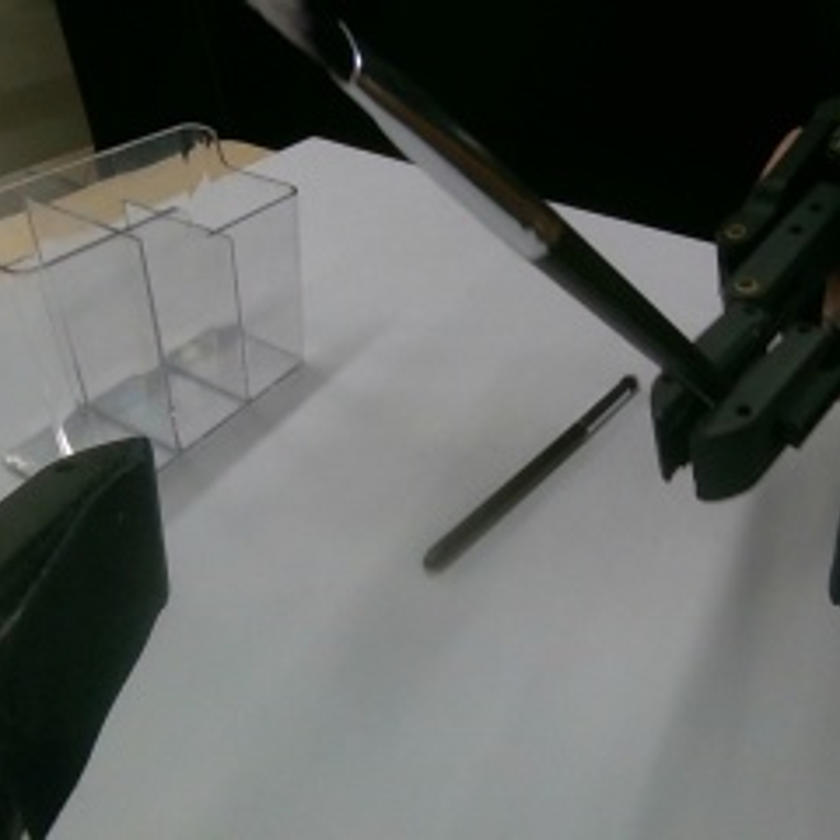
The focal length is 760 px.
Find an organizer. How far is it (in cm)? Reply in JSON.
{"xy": [113, 264], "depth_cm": 24.0}
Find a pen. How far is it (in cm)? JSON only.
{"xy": [558, 453], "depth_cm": 31.4}
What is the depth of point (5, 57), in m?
1.374
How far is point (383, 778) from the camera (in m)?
0.208
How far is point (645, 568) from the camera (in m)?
0.273
